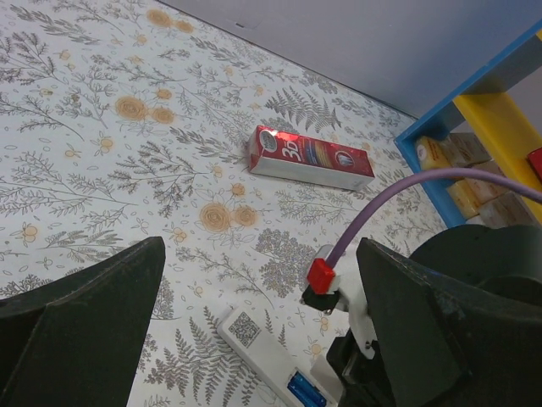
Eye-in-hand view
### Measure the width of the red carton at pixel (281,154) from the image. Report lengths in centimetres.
roughly 6.5 cm

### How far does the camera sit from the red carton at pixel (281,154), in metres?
roughly 0.461 m

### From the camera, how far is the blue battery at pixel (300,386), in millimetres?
roughly 343 mm

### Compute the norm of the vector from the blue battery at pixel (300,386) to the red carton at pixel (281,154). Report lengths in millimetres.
roughly 284 mm

